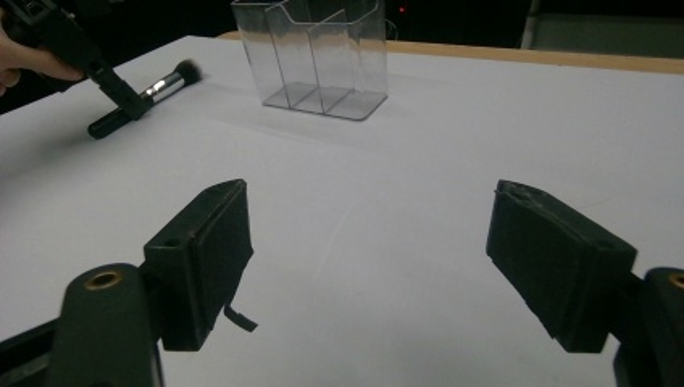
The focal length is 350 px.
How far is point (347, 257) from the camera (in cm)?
20.7
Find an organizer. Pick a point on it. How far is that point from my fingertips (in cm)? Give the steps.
Where the fingertips would meet: at (369, 213), depth: about 11.2 cm
Organizer: at (312, 41), depth: about 29.0 cm
Forward = object depth - fingertip depth = 29.0 - 11.2 = 17.8 cm
Right of the fingertips: about -3.3 cm
Down from the fingertips: about -13.3 cm
Straight-line distance = sqrt(forward^2 + right^2 + down^2) = sqrt(17.8^2 + (-3.3)^2 + (-13.3)^2) = 22.5 cm
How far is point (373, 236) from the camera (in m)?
0.22
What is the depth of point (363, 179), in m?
0.26
